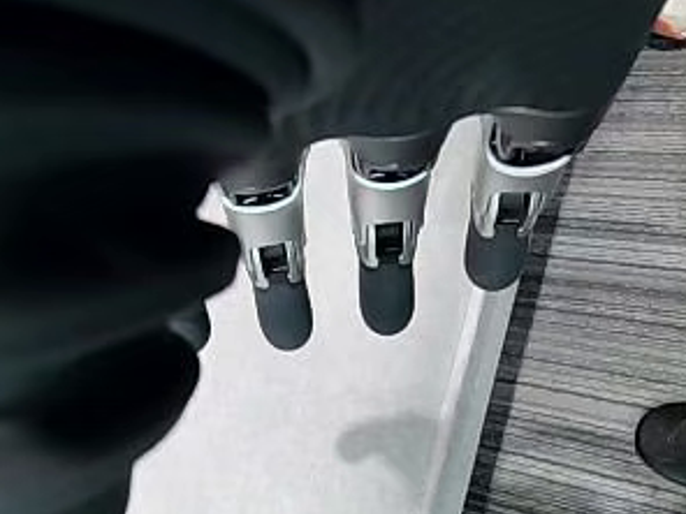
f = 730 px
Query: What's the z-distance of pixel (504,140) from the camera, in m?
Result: About 0.129 m.
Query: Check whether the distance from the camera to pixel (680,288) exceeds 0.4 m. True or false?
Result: True
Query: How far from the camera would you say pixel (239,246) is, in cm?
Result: 8.0 cm or so.
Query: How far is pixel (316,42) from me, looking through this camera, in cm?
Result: Close to 6.9 cm.
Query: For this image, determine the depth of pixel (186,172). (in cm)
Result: I'd say 6.5 cm.
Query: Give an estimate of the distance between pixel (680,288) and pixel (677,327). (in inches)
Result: roughly 1.4 in
